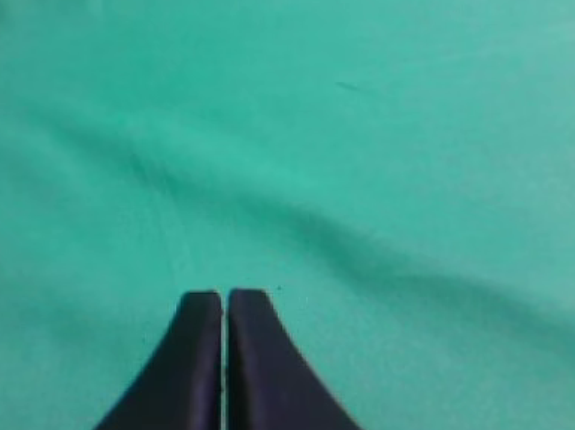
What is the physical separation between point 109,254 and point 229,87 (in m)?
0.11

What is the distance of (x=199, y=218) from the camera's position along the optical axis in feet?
1.05

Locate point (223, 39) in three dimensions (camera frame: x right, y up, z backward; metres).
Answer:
(-0.035, 0.096, -0.395)

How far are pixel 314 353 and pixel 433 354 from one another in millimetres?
41

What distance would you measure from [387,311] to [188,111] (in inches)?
5.83

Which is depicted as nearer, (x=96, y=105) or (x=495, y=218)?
(x=495, y=218)

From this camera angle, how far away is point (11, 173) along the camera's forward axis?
1.182 ft

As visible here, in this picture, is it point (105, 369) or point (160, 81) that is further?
point (160, 81)

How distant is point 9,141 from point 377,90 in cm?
19.3

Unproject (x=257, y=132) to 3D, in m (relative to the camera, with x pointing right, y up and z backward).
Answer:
(-0.014, 0.039, -0.344)

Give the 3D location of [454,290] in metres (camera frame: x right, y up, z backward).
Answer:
(0.060, -0.027, -0.276)

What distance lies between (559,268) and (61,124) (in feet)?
0.80

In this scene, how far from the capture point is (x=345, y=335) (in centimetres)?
27.4

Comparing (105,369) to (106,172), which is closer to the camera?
(105,369)

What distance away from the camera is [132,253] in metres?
0.31

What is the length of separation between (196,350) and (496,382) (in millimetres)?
181

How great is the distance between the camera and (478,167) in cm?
31.0

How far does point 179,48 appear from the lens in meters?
0.40

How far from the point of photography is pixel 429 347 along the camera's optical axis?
266 mm

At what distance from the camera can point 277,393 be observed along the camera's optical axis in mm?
88

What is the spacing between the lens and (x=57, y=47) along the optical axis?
1.392 feet
